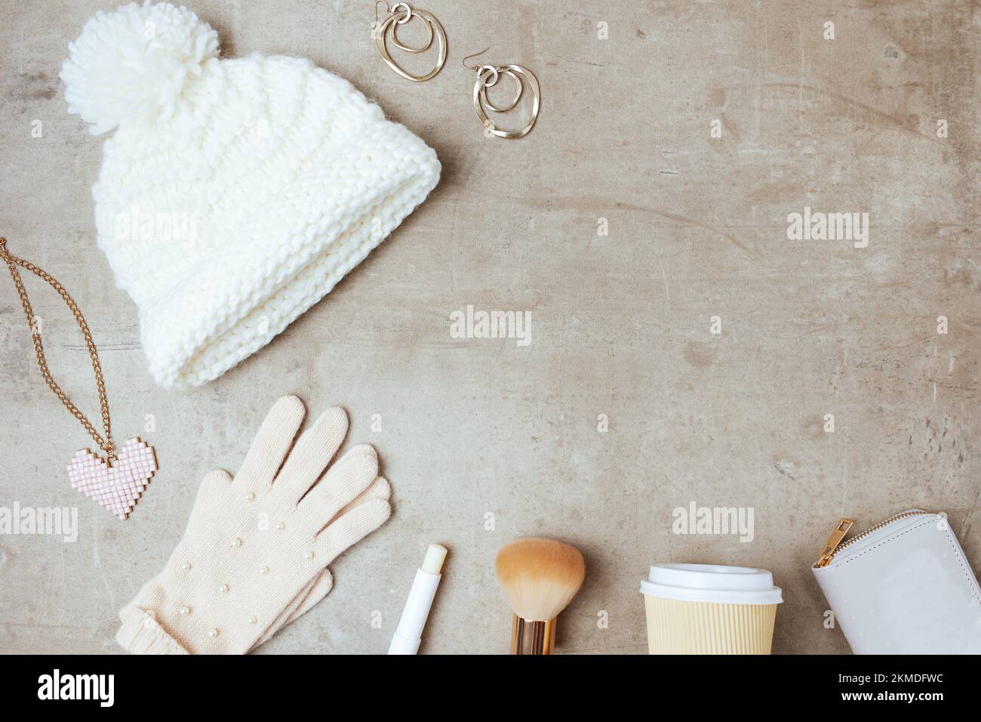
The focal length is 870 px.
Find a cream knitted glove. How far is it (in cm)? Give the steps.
Position in the image: (261, 541)
Endpoints: (155, 652), (361, 445)
Apparent size = √((361 - 155)² + (652 - 445)²) = 292 px
True size ≈ 19.6 cm
Depth = focal length · true size / apparent size = 870 · 19.6 / 292 = 58.4 cm
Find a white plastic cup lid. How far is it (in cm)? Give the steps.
Position in the image: (711, 584)
Endpoints: (641, 581), (779, 588)
Apparent size = √((779 - 641)² + (588 - 581)²) = 138 px
True size ≈ 8.4 cm
Depth = focal length · true size / apparent size = 870 · 8.4 / 138 = 53.0 cm
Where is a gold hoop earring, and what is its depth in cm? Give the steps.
Position in the image: (490, 81)
Endpoints: (476, 53), (527, 134)
Apparent size = √((527 - 476)² + (134 - 53)²) = 96 px
True size ≈ 6.6 cm
Depth = focal length · true size / apparent size = 870 · 6.6 / 96 = 59.8 cm
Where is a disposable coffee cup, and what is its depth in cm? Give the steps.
Position in the image: (709, 609)
Endpoints: (646, 607), (776, 612)
Apparent size = √((776 - 646)² + (612 - 607)²) = 130 px
True size ≈ 8.0 cm
Depth = focal length · true size / apparent size = 870 · 8.0 / 130 = 53.5 cm
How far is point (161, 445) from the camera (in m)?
0.597
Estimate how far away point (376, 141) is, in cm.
55.4
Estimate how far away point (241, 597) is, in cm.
57.9
